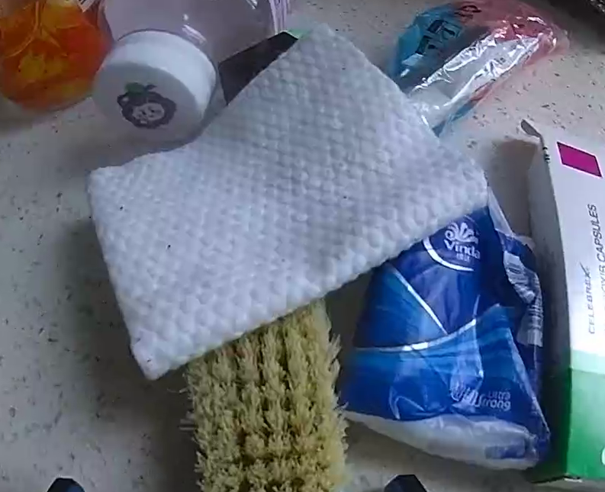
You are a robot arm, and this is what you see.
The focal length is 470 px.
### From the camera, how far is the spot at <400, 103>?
12.3 centimeters

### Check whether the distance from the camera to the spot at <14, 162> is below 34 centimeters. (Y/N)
Y

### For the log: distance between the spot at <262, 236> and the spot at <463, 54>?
10.2 centimeters

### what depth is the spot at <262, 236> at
11.1 centimeters

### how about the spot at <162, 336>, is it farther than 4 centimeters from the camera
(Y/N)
Y

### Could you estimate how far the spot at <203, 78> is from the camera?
13.7 centimeters

